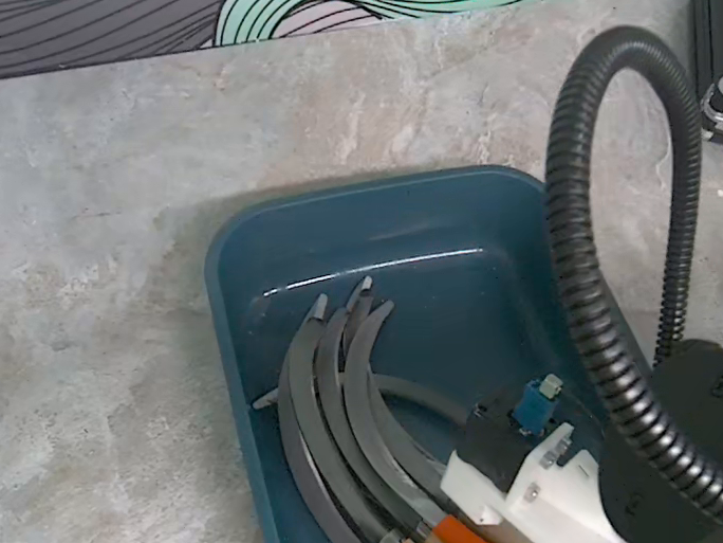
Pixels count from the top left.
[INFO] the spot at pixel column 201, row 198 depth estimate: 54.7 centimetres
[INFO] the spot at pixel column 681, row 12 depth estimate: 72.9 centimetres
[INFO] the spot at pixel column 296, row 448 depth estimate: 44.0 centimetres
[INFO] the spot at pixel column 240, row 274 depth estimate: 46.9 centimetres
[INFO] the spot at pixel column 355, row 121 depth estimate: 60.5 centimetres
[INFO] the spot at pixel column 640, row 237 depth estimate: 56.8 centimetres
